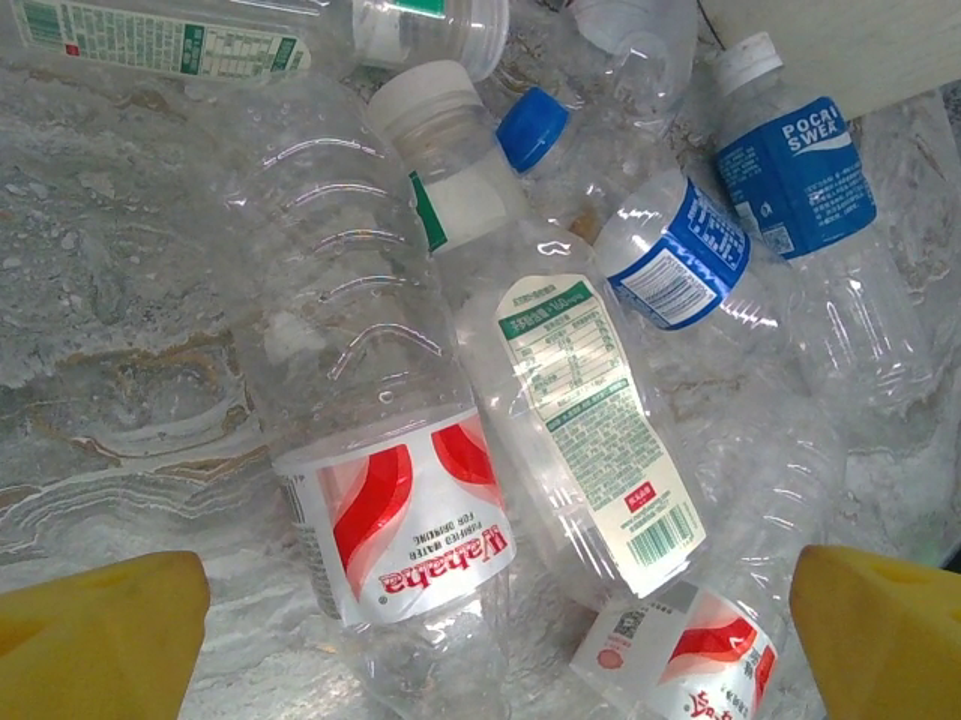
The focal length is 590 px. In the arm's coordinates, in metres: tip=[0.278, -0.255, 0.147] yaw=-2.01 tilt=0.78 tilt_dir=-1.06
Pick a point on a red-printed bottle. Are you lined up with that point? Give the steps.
Red-printed bottle: at (358, 386)
Going straight down, the gripper lands at: (357, 531)
Gap right in the picture ~ -0.001 m
Gap up in the picture ~ 0.039 m
Picture right, in the arm's axes = (cos(yaw), sin(yaw)) = (cos(-2.01), sin(-2.01)) = (-0.425, -0.905)
Picture up, in the arm's axes = (-sin(yaw), cos(yaw)) = (0.905, -0.425)
Move = gap right * picture right + gap up * picture up = -0.001 * (-0.425, -0.905) + 0.039 * (0.905, -0.425) = (0.036, -0.016) m
Goal = tip + move = (0.278, -0.255) + (0.036, -0.016) = (0.314, -0.271) m
Distance to move = sqrt(0.036**2 + (-0.016)**2) = 0.039 m
Lined up (within 0.02 m)? 0.039 >= 0.02, so no
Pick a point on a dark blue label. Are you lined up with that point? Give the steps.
Dark blue label: at (796, 180)
Going straight down, the gripper lands at: (357, 531)
Gap right in the picture ~ 0.221 m
Gap up in the picture ~ 0.156 m
Picture right, in the arm's axes = (cos(yaw), sin(yaw)) = (cos(-2.01), sin(-2.01)) = (-0.425, -0.905)
Picture up, in the arm's axes = (-sin(yaw), cos(yaw)) = (0.905, -0.425)
Move = gap right * picture right + gap up * picture up = 0.221 * (-0.425, -0.905) + 0.156 * (0.905, -0.425) = (0.047, -0.266) m
Goal = tip + move = (0.278, -0.255) + (0.047, -0.266) = (0.325, -0.521) m
Distance to move = sqrt(0.047**2 + (-0.266)**2) = 0.270 m
Lined up (within 0.02 m)? 0.270 >= 0.02, so no
